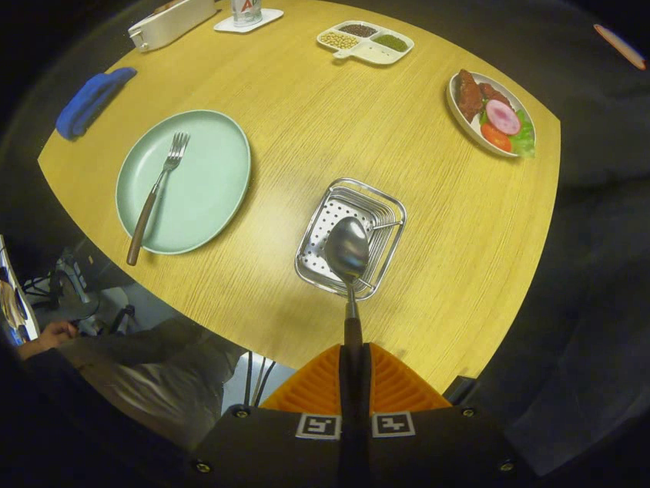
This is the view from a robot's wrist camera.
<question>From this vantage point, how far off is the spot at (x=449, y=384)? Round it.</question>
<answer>29 cm</answer>
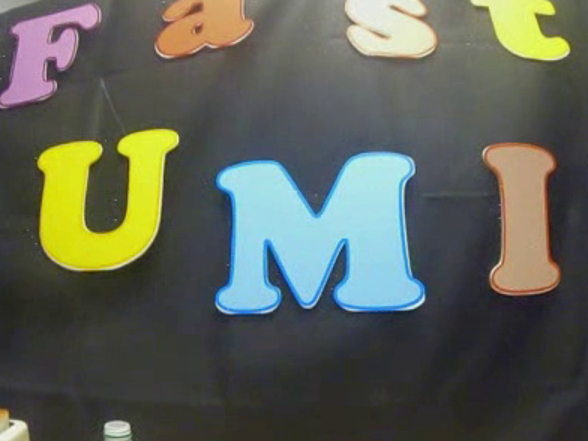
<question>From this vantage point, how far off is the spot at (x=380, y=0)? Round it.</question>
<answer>97 cm</answer>
